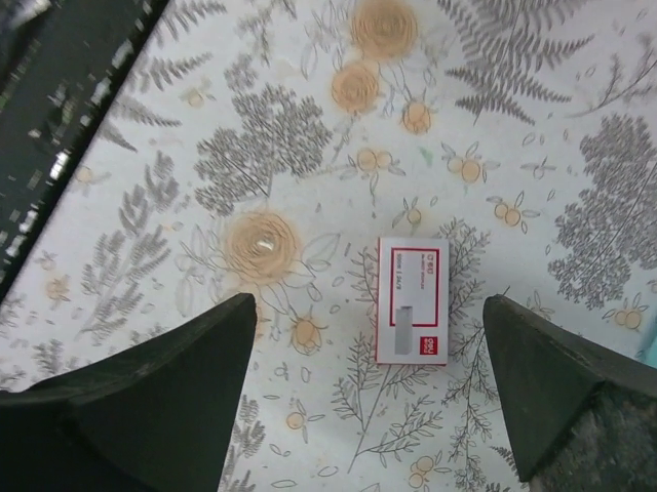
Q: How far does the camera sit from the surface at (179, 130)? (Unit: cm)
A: about 25.6 cm
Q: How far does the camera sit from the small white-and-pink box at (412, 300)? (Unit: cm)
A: about 23.7 cm
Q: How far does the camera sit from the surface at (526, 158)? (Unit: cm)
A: about 25.3 cm
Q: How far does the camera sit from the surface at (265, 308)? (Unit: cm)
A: about 25.0 cm
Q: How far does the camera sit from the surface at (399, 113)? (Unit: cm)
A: about 25.6 cm
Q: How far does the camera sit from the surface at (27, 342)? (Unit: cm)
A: about 25.0 cm
